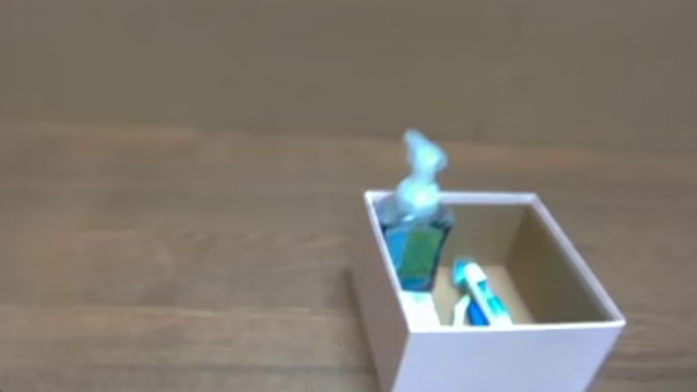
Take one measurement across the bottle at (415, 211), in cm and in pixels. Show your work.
Actual size ≈ 7.2 cm
Edge pixels: (381, 201), (452, 223)
Size in pixels = √((452 - 381)² + (223 - 201)²) = 74 px
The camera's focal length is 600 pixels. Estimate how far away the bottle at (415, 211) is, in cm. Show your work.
Depth = focal length · actual size / size in pixels = 600 · 7.2 / 74 = 58.4 cm
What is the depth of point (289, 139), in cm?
87.6
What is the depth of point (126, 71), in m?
0.82
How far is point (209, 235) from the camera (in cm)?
68.3
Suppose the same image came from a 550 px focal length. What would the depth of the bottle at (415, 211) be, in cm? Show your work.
Depth = focal length · actual size / size in pixels = 550 · 7.2 / 74 = 53.5 cm
